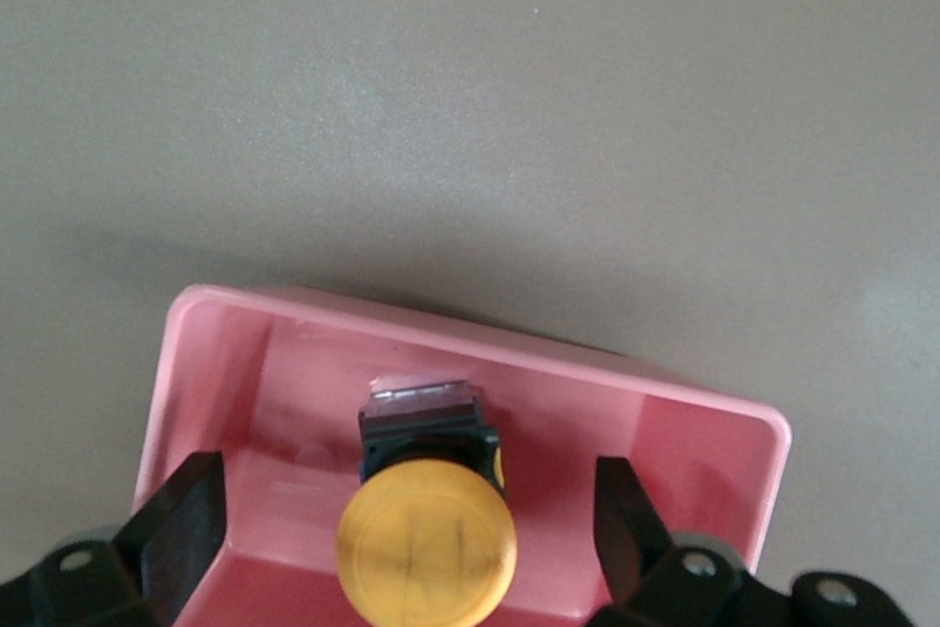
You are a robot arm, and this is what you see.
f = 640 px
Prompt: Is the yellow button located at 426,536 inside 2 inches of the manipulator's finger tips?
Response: Yes.

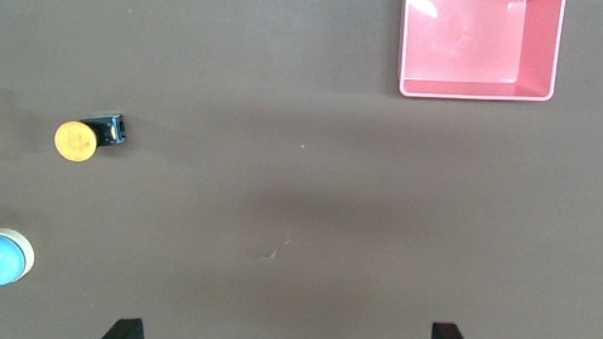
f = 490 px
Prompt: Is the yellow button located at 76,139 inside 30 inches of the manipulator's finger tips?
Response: Yes.

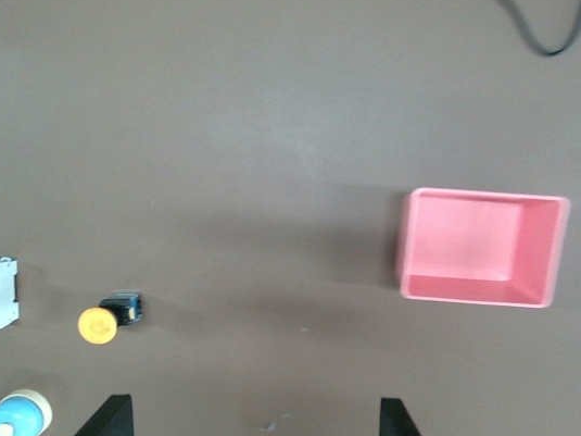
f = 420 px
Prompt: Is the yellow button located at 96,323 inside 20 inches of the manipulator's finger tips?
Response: Yes.

